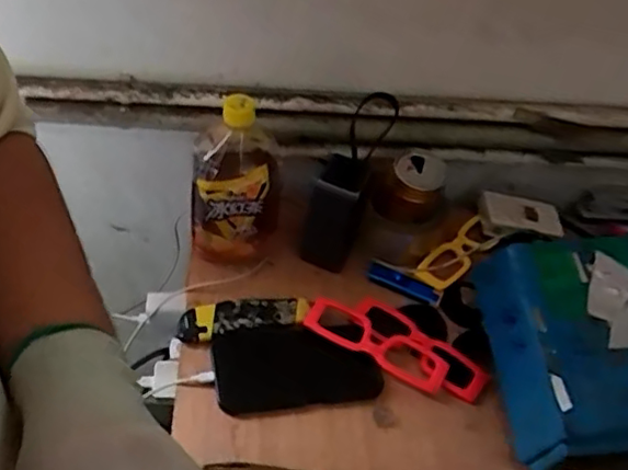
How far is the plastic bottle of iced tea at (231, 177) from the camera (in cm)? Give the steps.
Opposite edges: (235, 92), (235, 261)
Real size ≈ 18.0 cm
Apparent size = 261 - 92 = 169 px
Focal length ≈ 660 px
Distance from the camera = focal length * real size / apparent size = 660 * 18.0 / 169 = 70.3 cm
